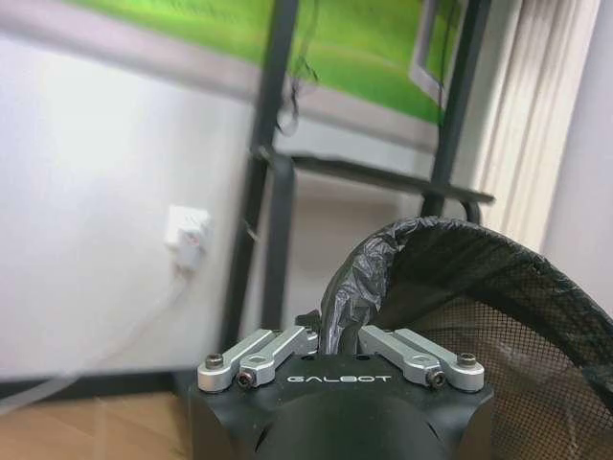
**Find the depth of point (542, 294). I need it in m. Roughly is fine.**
Maybe 0.27 m.

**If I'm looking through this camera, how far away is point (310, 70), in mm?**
893 mm.

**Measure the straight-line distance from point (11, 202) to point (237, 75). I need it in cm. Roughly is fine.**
It's about 50 cm.

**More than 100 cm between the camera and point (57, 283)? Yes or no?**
no

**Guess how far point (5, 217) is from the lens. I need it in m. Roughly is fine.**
0.68 m from the camera.

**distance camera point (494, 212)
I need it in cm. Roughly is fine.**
Estimated at 107 cm.

